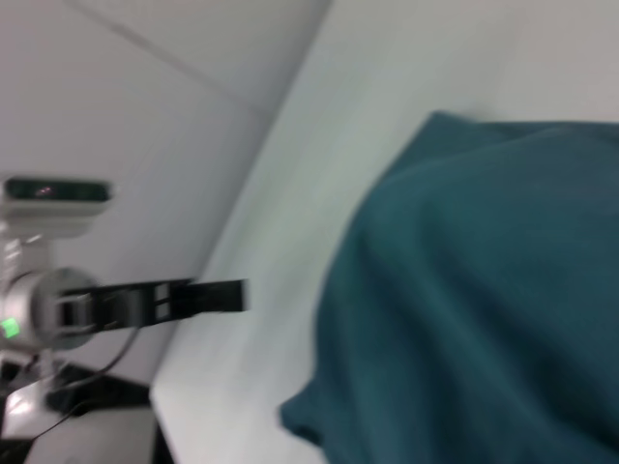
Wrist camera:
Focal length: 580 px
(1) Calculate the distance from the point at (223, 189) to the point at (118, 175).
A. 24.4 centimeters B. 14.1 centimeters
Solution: B
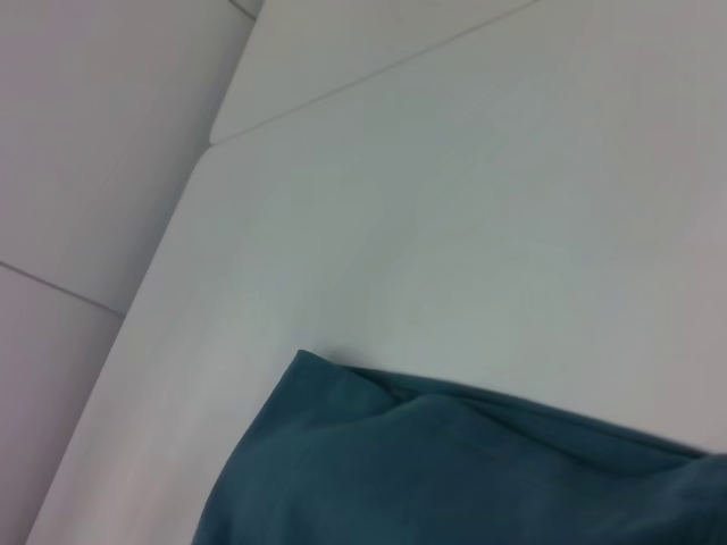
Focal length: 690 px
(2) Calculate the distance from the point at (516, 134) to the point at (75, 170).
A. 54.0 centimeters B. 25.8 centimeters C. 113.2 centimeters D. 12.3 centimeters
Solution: A
